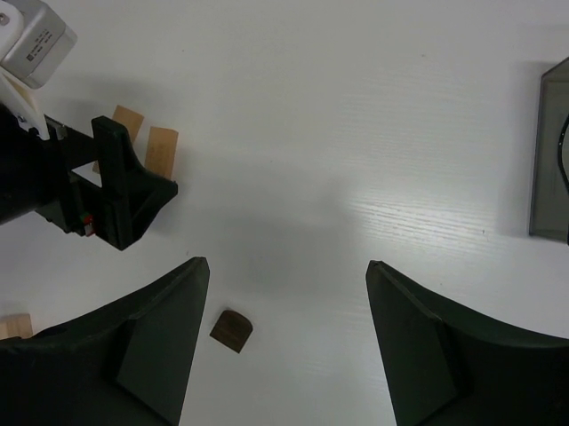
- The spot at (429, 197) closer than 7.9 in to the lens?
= no
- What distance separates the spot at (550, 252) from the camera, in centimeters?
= 32.6
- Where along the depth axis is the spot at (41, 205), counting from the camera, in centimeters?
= 24.2
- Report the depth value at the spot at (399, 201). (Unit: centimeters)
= 34.1
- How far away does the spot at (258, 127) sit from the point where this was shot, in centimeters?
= 35.6
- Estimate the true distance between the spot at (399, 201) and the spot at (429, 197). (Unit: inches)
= 1.1
